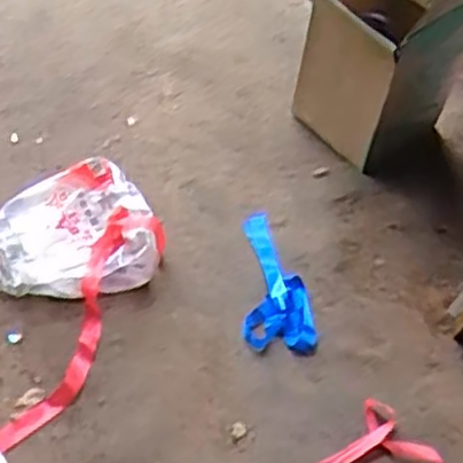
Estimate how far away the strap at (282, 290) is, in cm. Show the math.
Edge pixels: (263, 213), (261, 353)
True size ≈ 25.3 cm
Apparent size = √((263 - 261)² + (353 - 213)²) = 140 px
Focal length ≈ 810 px
Depth = focal length × true size / apparent size = 810 × 25.3 / 140 = 146.4 cm
